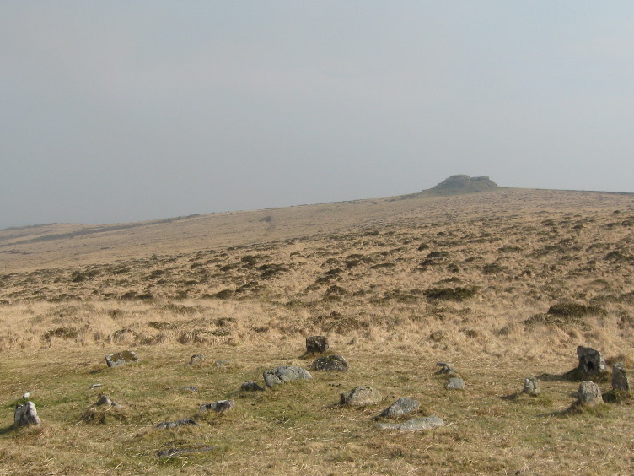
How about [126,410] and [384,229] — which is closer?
[126,410]

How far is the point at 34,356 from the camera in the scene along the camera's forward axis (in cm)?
1759

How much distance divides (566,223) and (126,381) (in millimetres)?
47937

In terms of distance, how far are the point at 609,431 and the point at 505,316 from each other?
1429 cm

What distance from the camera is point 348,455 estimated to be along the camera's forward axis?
27.2 feet

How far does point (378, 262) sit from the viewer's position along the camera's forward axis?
4068 cm

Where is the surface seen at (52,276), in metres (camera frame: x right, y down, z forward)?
(-27.96, 4.09, 52.93)

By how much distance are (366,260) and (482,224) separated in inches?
899

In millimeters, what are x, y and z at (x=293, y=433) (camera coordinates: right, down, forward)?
(-448, 3767, 9642)

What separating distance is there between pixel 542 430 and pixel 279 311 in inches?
720

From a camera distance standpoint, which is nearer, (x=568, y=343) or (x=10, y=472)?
(x=10, y=472)

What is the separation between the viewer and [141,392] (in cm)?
1283

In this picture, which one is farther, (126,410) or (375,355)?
(375,355)

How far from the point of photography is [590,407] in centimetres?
1026

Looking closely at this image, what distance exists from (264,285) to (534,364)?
21914mm

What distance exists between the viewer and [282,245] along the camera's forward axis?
199 ft

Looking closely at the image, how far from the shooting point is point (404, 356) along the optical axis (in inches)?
651

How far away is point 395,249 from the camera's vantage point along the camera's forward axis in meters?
46.4

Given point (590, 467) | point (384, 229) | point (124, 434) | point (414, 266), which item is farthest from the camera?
point (384, 229)

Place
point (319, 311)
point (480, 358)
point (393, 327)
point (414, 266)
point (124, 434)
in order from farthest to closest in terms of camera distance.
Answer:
point (414, 266) → point (319, 311) → point (393, 327) → point (480, 358) → point (124, 434)

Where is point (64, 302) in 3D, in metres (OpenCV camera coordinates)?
(-15.92, 4.08, 31.48)

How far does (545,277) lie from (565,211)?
44.0m

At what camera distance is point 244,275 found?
40.0 meters
